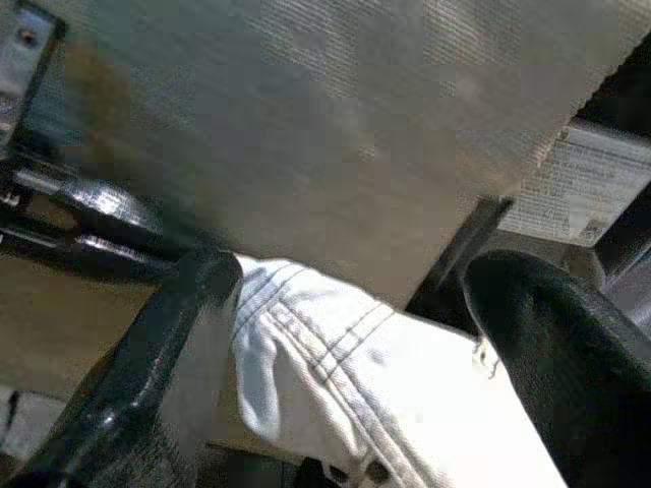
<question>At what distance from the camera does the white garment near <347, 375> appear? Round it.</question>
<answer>6 inches</answer>
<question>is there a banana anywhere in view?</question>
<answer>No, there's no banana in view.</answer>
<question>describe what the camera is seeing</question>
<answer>Two dark gripper fingers reach in from the lower corners, with a white stitched piece of fabric between them. Behind it is a large greyish-brown textured surface, with shiny black and metal parts on the left and a pale printed label on the right.</answer>
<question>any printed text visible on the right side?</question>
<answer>Yes, on a pale label.</answer>
